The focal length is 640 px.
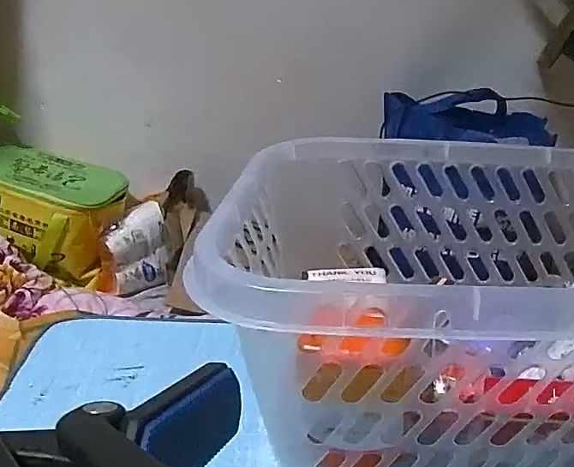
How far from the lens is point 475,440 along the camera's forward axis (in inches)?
10.02

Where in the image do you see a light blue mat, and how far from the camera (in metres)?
[120, 368], 0.389 metres

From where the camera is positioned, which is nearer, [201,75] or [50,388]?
[50,388]

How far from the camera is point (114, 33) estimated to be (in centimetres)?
101.4

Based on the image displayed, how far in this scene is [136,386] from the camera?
1.224 feet

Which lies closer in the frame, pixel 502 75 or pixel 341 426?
pixel 341 426

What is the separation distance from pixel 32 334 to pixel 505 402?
68.7 centimetres

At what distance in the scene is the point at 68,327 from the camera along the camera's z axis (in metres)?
0.43

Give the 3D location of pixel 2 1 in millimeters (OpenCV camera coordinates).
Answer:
(-533, -400, 1018)

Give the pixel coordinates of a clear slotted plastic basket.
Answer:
(505, 308)

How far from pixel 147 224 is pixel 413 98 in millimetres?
481

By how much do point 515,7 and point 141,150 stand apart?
66.3cm

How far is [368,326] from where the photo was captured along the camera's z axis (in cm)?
21.1

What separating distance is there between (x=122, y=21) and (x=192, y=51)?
135 mm

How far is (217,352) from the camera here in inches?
15.84

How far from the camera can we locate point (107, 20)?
3.305 feet

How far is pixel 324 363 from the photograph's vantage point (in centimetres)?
24.5

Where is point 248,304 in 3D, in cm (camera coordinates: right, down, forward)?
(-1.4, 2.5, 22.5)

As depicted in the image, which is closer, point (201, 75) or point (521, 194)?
point (521, 194)
